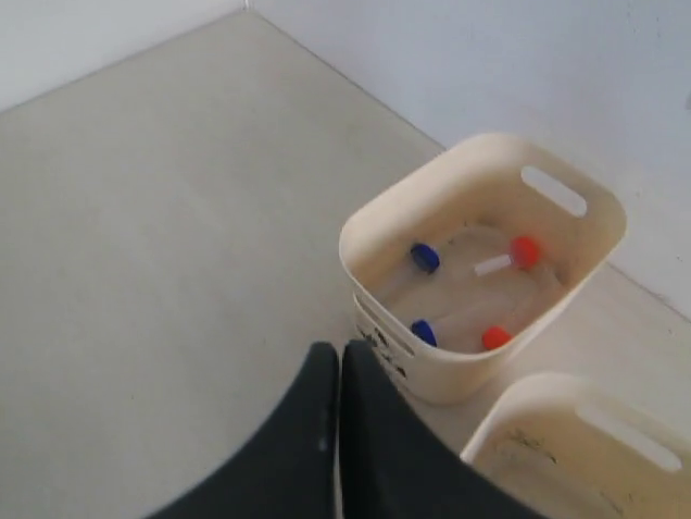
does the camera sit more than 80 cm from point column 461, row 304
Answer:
no
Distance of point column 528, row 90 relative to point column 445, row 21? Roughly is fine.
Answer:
13 cm
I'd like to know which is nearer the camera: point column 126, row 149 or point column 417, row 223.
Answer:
point column 417, row 223
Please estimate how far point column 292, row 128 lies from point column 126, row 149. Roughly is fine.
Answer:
24 cm
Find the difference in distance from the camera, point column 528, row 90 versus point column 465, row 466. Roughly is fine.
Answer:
49 cm
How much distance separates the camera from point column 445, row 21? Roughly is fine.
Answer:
60 cm
